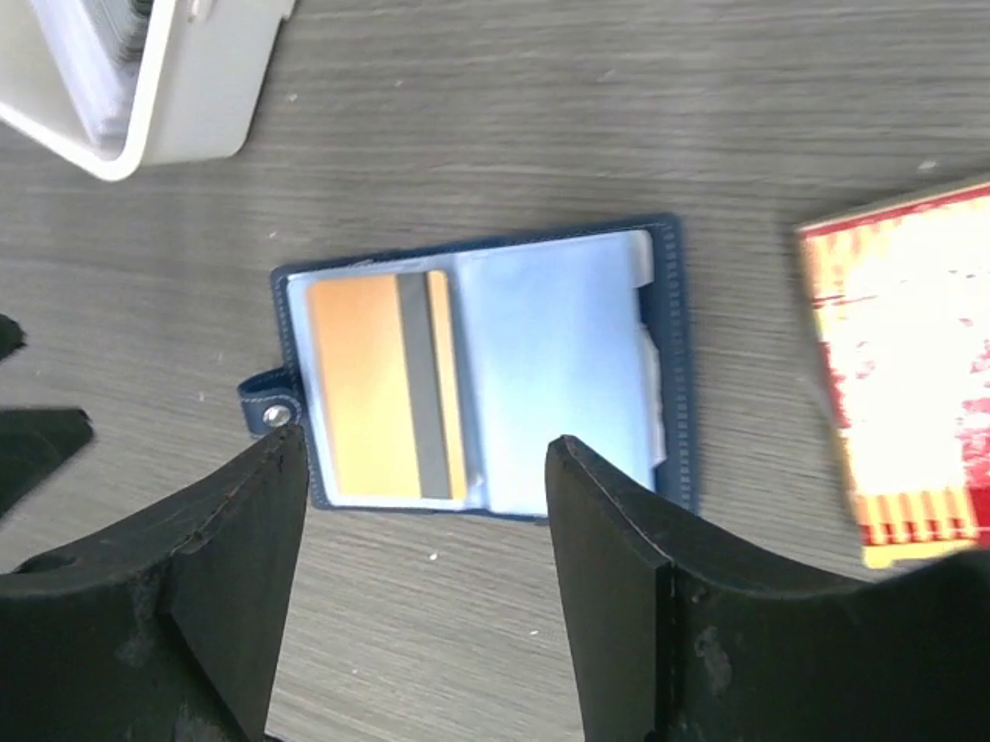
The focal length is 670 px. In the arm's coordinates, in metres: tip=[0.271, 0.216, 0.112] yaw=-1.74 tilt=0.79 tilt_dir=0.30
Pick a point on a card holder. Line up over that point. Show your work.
Card holder: pixel (553, 371)
Where the gripper would land: (533, 379)
Gap right in the picture: about 0.007 m
Gap up in the picture: about 0.003 m
Picture right, in the arm's axes = (cos(yaw), sin(yaw)) = (cos(-1.74), sin(-1.74)) = (-0.168, -0.986)
Picture up, in the arm's axes = (-sin(yaw), cos(yaw)) = (0.986, -0.168)
Move = gap right * picture right + gap up * picture up = 0.007 * (-0.168, -0.986) + 0.003 * (0.986, -0.168) = (0.002, -0.007) m
Target = tip + move = (0.271, 0.216) + (0.002, -0.007) = (0.273, 0.209) m
Distance to move = sqrt(0.002^2 + (-0.007)^2) = 0.007 m
Lined up before the move (within 0.02 m)? 0.007 < 0.02, so yes
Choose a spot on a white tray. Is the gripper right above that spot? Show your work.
White tray: pixel (197, 108)
Where the gripper would land: (533, 379)
Gap right in the picture: about -0.112 m
Gap up in the picture: about 0.089 m
Picture right, in the arm's axes = (cos(yaw), sin(yaw)) = (cos(-1.74), sin(-1.74)) = (-0.168, -0.986)
Picture up, in the arm's axes = (-sin(yaw), cos(yaw)) = (0.986, -0.168)
Move = gap right * picture right + gap up * picture up = -0.112 * (-0.168, -0.986) + 0.089 * (0.986, -0.168) = (0.107, 0.095) m
Target = tip + move = (0.271, 0.216) + (0.107, 0.095) = (0.378, 0.311) m
Distance to move = sqrt(0.107^2 + 0.095^2) = 0.143 m
Lined up (within 0.02 m)? 0.143 >= 0.02, so no
